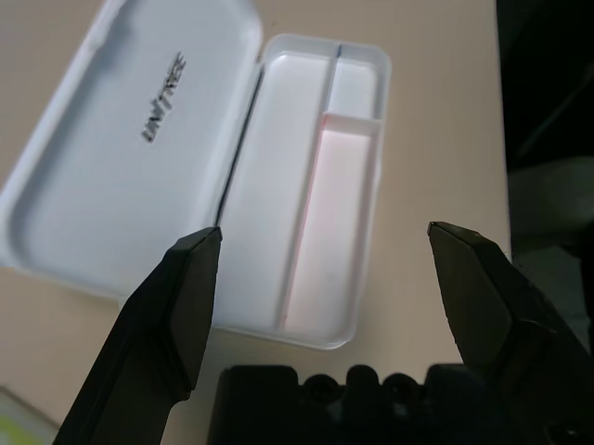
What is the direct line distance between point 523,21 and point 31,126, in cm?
~112 cm

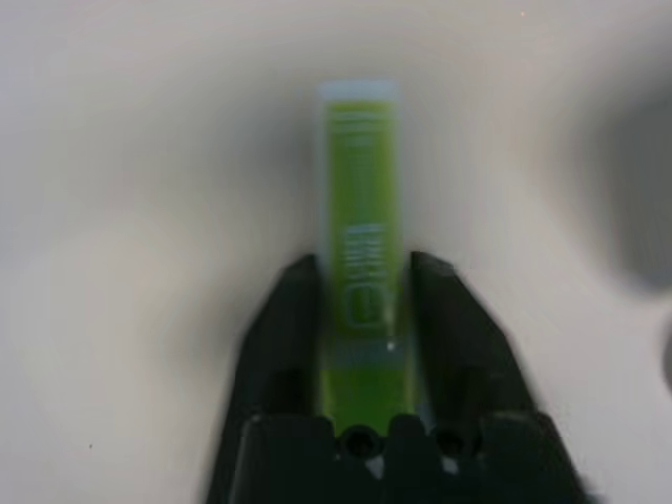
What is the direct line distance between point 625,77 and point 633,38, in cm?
~1 cm

